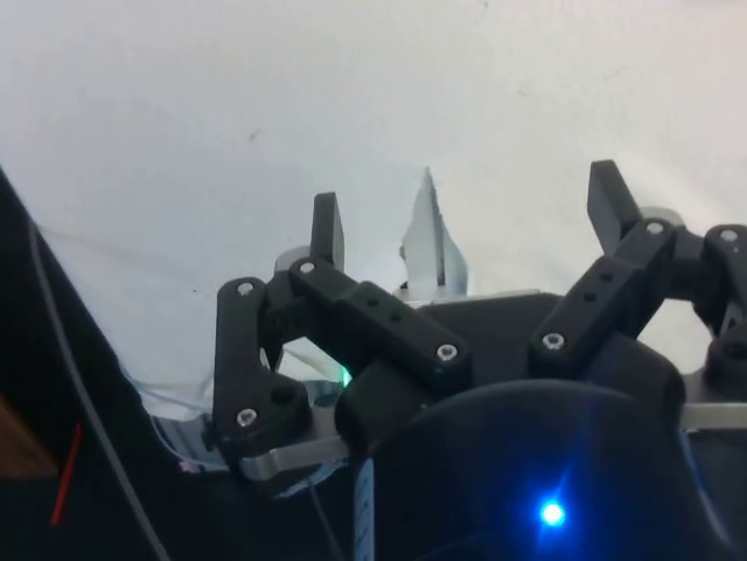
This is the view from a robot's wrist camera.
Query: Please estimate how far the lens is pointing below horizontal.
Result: 44 degrees
